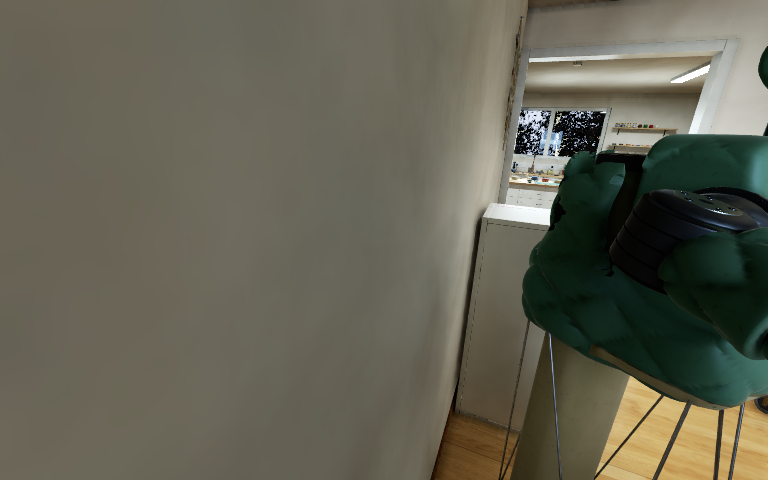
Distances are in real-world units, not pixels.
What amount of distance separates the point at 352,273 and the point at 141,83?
22.0 cm

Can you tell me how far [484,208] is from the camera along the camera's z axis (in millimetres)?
1685

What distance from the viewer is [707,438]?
160.1cm

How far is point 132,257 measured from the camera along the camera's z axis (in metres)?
0.12

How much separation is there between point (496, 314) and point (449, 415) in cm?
58.0

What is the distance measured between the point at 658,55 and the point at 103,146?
3.41 metres

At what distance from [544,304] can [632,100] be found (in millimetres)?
7392

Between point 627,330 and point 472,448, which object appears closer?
point 627,330

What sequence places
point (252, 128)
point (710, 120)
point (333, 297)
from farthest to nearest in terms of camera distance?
1. point (710, 120)
2. point (333, 297)
3. point (252, 128)

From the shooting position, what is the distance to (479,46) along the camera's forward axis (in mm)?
769

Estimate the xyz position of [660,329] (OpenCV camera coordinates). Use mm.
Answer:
(482, 156, 560)

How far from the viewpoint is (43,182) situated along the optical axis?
0.318 ft

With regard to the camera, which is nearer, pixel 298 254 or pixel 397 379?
pixel 298 254

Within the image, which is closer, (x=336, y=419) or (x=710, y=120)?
(x=336, y=419)

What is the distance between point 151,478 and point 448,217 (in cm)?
66.9

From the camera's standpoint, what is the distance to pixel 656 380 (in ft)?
1.90

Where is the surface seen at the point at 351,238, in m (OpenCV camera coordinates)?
(-0.030, -0.001, 0.295)

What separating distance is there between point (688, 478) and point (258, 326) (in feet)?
6.87

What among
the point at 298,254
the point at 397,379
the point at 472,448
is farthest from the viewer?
the point at 472,448

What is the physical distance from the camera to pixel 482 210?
62.51 inches

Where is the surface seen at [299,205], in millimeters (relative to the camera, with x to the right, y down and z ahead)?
(-57, -23, 215)

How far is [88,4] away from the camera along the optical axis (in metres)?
0.10

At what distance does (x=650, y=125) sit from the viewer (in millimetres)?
5928
